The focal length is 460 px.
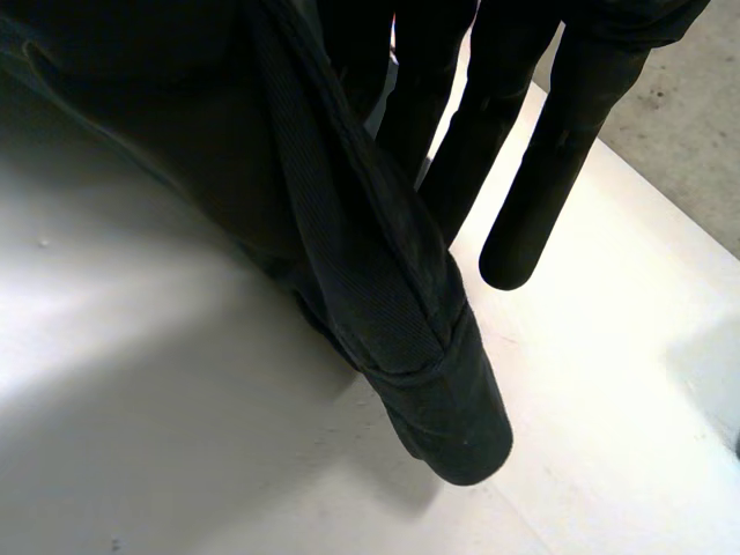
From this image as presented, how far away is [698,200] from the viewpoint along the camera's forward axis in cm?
54.7

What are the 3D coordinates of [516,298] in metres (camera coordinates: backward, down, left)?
(-0.331, 0.018, -0.109)

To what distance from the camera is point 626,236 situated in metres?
0.436

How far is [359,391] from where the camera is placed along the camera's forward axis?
248 millimetres

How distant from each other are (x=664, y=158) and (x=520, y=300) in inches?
14.69

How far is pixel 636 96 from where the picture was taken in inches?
21.67

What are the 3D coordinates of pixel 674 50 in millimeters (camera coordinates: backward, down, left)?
(-514, -255, -352)

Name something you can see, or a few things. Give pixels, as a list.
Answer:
- garment [382, 278]

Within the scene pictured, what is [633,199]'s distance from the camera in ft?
1.638

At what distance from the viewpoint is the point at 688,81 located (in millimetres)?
516

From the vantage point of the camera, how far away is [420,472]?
9.39 inches

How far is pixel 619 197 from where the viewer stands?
1.597 feet
